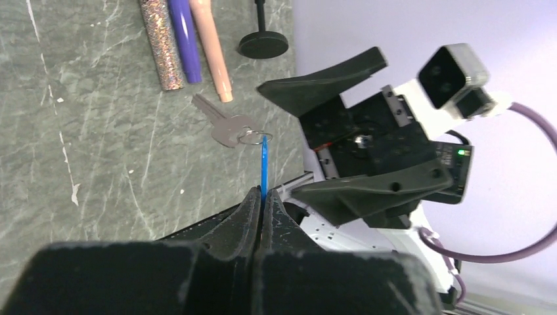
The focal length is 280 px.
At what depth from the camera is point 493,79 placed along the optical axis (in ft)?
1.947

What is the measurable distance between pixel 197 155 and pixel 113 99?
183mm

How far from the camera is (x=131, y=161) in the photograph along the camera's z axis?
1.545ft

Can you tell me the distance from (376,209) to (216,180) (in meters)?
0.438

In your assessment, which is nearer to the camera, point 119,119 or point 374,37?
point 119,119

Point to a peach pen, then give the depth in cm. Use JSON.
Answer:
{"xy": [211, 46], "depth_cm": 55.0}

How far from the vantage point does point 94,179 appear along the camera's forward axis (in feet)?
1.404

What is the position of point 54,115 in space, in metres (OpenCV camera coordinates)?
(-0.307, -0.061, 0.385)

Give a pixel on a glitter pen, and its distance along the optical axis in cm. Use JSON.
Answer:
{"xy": [161, 46], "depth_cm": 46.8}

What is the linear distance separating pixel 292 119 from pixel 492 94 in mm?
613

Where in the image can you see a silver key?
(224, 125)

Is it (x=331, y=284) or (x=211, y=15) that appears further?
(x=211, y=15)

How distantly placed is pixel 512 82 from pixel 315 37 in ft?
1.579

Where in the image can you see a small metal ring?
(253, 137)

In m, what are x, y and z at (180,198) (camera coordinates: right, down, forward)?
(-0.187, 0.076, 0.548)

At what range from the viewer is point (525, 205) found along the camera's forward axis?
2.045ft

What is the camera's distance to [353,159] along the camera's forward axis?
10.86 inches

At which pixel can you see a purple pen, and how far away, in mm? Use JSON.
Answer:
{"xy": [184, 39], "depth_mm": 507}

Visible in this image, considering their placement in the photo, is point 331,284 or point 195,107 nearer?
point 331,284

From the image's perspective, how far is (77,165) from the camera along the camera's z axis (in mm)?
410

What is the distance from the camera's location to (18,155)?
35.8 cm

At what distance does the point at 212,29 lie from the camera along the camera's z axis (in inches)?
21.34
